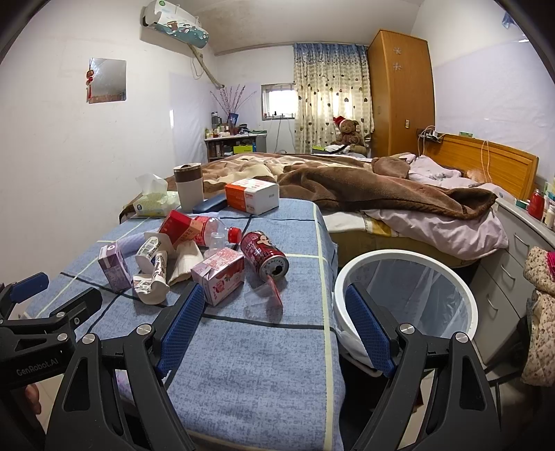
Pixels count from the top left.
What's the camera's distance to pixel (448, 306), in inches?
10.3 in.

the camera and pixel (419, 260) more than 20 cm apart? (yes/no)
Yes.

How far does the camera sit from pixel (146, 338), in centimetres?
6.8 cm.

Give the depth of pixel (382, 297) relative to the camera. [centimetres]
36.5 cm.

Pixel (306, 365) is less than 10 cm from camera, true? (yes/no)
No.

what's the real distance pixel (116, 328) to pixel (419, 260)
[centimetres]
50.7 cm.

